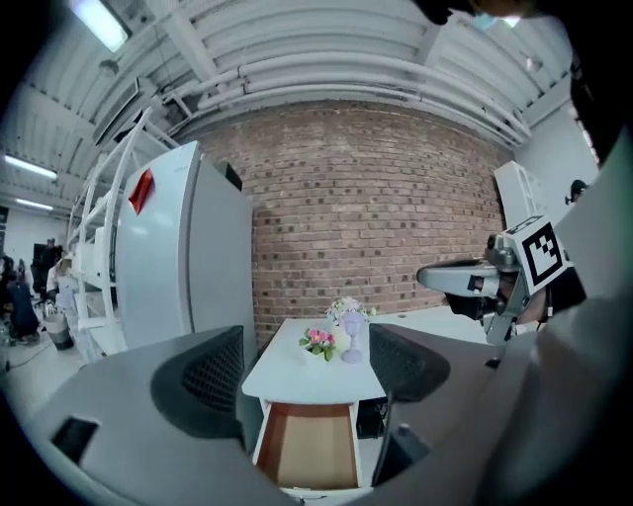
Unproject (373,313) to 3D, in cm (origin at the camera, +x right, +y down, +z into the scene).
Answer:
(26.2, 27.8, 62.3)

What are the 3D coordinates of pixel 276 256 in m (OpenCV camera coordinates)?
(-0.254, 0.025, 0.946)

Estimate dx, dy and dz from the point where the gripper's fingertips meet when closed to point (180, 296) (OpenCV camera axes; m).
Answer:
(-0.418, 0.082, 0.241)

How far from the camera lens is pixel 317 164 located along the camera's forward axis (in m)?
0.971

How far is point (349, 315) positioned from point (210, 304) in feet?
1.702

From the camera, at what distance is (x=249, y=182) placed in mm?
989

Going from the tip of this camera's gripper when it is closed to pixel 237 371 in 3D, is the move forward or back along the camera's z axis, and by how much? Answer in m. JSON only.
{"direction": "back", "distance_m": 0.037}

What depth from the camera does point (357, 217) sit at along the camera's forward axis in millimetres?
937

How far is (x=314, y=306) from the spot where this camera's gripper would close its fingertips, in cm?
85.7

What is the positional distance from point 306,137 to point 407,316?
146.3 centimetres

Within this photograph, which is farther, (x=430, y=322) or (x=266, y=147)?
(x=266, y=147)

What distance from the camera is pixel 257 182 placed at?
3.233 ft

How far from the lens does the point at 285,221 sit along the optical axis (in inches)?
37.70

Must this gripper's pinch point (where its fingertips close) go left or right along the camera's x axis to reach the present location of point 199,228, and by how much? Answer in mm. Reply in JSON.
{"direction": "left", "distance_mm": 424}

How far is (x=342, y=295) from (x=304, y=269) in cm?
29.7

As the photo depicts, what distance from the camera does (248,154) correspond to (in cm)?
100.4

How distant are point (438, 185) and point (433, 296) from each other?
2.849 ft

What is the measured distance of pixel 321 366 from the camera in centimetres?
44.1

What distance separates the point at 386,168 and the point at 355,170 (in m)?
0.239

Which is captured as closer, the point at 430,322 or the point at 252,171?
the point at 430,322

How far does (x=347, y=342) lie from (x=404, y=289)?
562 millimetres

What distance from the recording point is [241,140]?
1018 mm

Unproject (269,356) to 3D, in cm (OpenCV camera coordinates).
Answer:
(-18.1, 40.8, 50.3)

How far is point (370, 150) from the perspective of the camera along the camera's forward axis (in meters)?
0.962
